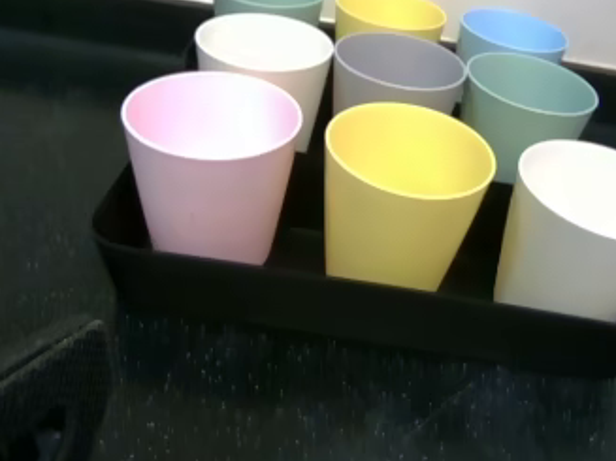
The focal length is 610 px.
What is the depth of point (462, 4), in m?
0.514
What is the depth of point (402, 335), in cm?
28.9
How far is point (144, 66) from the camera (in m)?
0.491
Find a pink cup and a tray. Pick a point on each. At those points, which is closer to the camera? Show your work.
Pink cup: pixel (213, 160), depth ≈ 24.9 cm
Tray: pixel (341, 318), depth ≈ 28.3 cm
Depths: 24.9 < 28.3
Answer: pink cup
